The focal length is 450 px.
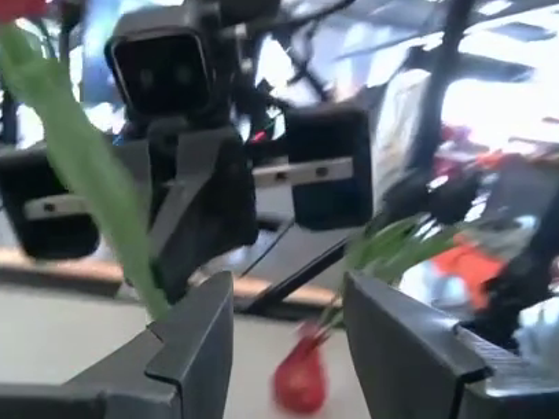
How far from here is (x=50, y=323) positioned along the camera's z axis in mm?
576

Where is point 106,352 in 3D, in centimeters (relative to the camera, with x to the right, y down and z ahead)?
(-21.9, 18.1, 54.3)

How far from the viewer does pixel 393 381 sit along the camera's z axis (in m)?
0.08

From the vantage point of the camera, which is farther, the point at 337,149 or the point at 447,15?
the point at 447,15

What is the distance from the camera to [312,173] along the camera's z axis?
21.6cm

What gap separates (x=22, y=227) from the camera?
0.22 metres

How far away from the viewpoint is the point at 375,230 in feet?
1.39

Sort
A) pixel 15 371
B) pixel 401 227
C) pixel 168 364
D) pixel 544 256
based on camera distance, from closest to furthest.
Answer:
pixel 168 364
pixel 401 227
pixel 15 371
pixel 544 256

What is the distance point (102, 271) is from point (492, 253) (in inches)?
91.41

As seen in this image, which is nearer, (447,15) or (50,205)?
(50,205)

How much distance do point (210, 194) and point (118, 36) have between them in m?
0.09

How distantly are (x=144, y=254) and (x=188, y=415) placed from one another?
8.6 centimetres

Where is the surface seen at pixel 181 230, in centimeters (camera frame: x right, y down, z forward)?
(-3.6, 0.8, 16.2)

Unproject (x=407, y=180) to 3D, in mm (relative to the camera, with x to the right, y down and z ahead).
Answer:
(106, -24, 381)

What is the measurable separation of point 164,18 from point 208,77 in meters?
0.03

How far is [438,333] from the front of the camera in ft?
0.24

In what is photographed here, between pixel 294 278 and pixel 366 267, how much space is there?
0.996 ft

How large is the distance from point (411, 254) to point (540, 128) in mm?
4200

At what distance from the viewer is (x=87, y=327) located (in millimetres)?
587

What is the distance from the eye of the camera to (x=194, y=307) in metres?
0.08

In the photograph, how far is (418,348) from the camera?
0.231 feet

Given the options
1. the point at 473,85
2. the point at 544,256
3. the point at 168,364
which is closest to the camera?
the point at 168,364

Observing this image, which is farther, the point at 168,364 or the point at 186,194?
the point at 186,194
